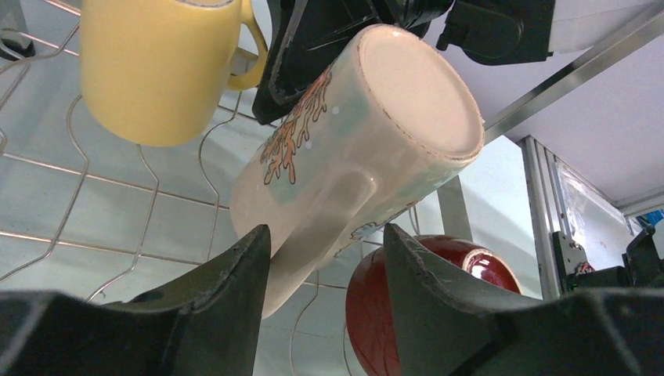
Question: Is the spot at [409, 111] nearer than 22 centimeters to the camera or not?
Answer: Yes.

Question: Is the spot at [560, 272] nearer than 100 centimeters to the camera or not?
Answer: Yes.

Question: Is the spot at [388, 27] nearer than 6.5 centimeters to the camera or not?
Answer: No.

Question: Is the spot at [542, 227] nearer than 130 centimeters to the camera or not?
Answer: Yes.

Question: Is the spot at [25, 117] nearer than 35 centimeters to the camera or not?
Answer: Yes.

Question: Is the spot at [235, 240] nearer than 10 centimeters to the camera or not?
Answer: No.

